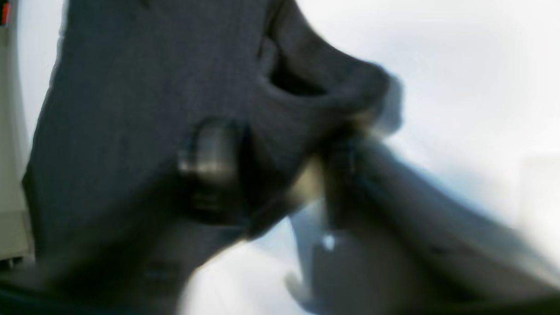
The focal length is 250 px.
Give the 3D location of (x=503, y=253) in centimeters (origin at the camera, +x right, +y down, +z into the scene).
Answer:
(6.8, 2.9, 7.7)

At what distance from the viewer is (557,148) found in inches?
2.73

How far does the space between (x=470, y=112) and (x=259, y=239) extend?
107 mm

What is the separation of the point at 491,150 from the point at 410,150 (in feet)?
0.074

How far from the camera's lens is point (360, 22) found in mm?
99

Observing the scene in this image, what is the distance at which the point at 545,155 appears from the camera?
7.1 cm

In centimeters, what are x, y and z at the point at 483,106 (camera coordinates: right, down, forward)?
(6.3, -1.6, 7.8)

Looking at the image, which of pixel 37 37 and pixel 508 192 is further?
pixel 37 37

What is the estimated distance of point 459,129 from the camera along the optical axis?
0.082 meters

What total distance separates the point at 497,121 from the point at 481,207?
27mm

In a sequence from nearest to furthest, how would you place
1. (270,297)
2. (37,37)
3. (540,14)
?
(540,14), (270,297), (37,37)

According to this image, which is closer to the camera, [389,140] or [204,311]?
[389,140]

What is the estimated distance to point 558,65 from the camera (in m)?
0.068

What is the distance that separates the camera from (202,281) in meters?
0.165

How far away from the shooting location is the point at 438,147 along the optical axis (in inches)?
3.37

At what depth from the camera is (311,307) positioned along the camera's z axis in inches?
4.62

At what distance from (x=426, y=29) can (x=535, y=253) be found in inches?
3.02

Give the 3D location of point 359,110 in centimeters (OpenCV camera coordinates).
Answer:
(2.7, -1.6, 8.7)

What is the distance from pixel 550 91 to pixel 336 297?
10.1 cm

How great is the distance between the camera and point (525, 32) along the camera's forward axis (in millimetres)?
72

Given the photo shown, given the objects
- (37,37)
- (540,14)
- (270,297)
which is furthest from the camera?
(37,37)

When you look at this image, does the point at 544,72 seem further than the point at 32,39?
No

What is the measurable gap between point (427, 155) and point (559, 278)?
0.158 ft
